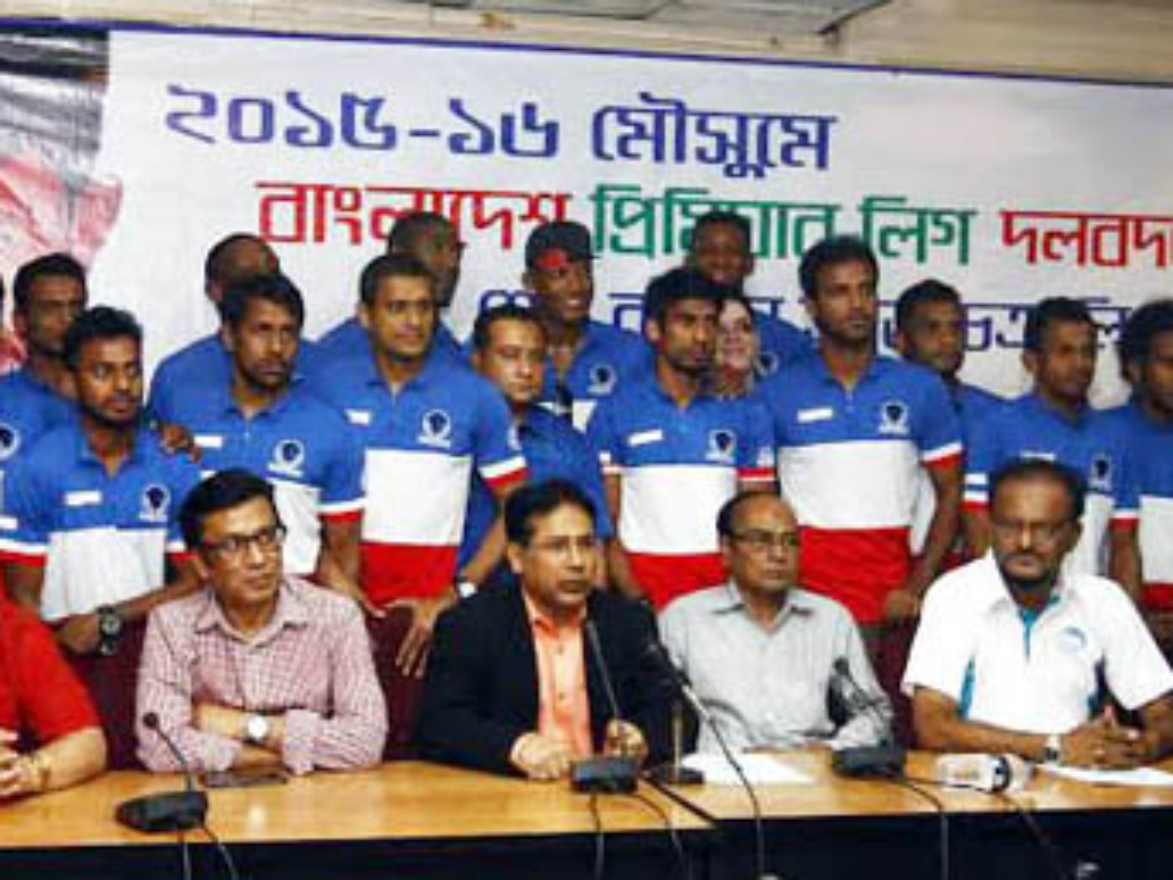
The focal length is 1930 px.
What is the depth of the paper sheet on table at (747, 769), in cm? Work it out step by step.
Edges: (682, 765), (799, 767)
True size parallel to the image plane: about 21.6 cm
Apparent size = sqrt((799 - 682)^2 + (767 - 765)^2) = 117 px
Distance = focal length * true size / apparent size = 1930 * 21.6 / 117 = 356.3 cm
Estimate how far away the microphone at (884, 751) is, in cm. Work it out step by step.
Edges: (842, 664), (837, 774)
True size parallel to the image plane: about 20.1 cm
Apparent size = sqrt((842 - 837)^2 + (774 - 664)^2) = 110 px
Distance = focal length * true size / apparent size = 1930 * 20.1 / 110 = 352.7 cm
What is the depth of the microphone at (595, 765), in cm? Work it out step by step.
Edges: (593, 620), (593, 793)
True size parallel to the image plane: about 29.7 cm
Apparent size = 793 - 620 = 173 px
Distance = focal length * true size / apparent size = 1930 * 29.7 / 173 = 331.3 cm
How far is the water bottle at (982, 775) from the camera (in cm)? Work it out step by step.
Edges: (932, 773), (1032, 773)
True size parallel to the image plane: about 17.8 cm
Apparent size = 1032 - 932 = 100 px
Distance = focal length * true size / apparent size = 1930 * 17.8 / 100 = 343.5 cm
